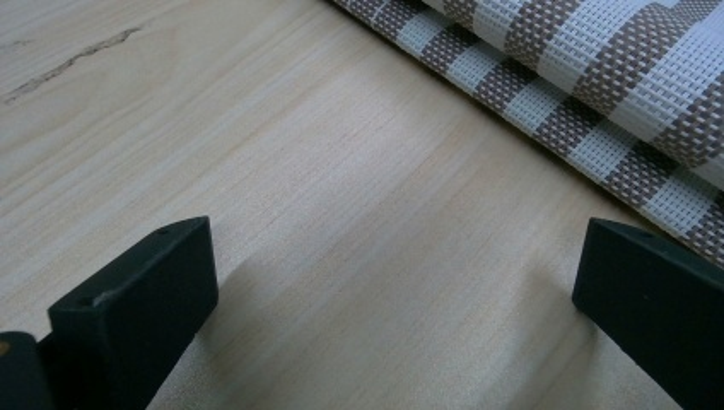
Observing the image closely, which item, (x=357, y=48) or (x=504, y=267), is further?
(x=357, y=48)

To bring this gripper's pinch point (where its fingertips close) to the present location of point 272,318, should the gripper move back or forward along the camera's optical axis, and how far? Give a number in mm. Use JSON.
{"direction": "back", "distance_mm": 18}

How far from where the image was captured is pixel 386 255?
10.2 cm

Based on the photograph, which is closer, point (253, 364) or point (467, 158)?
point (253, 364)

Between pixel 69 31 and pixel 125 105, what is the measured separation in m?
0.05

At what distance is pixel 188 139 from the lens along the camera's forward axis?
0.12 metres

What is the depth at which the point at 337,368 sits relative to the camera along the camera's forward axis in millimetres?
89

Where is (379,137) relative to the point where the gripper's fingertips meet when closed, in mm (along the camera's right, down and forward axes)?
(-4, -28, 7)

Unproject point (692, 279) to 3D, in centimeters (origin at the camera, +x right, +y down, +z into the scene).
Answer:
(5.5, 1.2, 6.0)

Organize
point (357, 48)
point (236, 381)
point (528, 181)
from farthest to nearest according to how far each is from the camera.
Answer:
point (357, 48) → point (528, 181) → point (236, 381)

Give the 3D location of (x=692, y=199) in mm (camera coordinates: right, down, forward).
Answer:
(91, -1, 100)

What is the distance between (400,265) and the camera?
0.330 ft

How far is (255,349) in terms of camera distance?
0.09 meters

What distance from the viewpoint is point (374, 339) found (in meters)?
0.09

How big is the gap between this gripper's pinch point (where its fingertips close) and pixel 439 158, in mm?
26

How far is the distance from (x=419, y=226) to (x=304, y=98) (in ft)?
0.20

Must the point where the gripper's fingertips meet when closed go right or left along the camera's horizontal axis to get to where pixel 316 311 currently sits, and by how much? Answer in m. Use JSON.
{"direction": "left", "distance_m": 0.022}

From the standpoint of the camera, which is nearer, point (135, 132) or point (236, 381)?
point (236, 381)

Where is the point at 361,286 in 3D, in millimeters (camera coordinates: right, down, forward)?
(0, 22, 98)

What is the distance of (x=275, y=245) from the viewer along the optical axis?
4.05 inches

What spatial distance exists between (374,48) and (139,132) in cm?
8.7

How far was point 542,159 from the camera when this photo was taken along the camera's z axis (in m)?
0.12

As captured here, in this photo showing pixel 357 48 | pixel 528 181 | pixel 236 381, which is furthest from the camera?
pixel 357 48

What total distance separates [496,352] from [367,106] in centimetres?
8.4

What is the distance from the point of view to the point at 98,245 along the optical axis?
103 millimetres

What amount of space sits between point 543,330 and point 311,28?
13.0 cm

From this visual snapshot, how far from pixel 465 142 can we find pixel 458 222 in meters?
0.03
